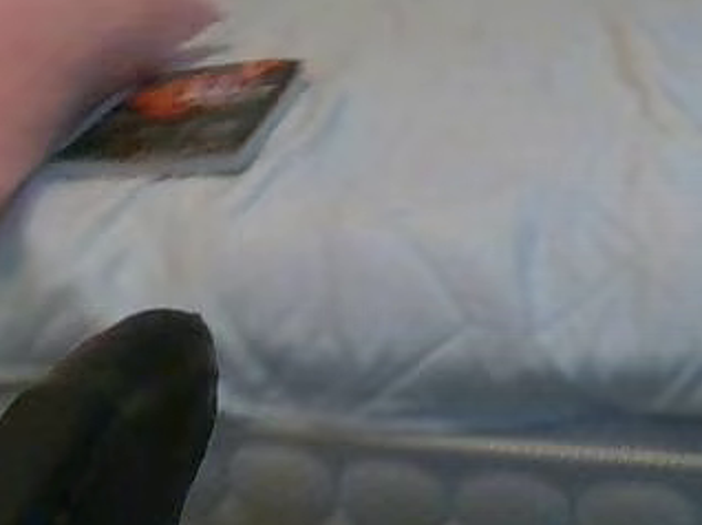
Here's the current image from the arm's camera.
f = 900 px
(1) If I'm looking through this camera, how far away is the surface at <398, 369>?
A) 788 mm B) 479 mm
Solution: B) 479 mm
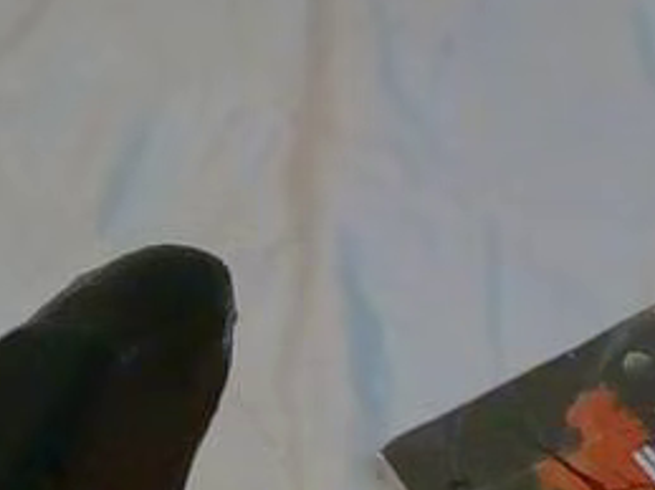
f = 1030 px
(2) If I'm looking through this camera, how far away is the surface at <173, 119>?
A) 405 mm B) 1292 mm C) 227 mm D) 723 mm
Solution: A) 405 mm
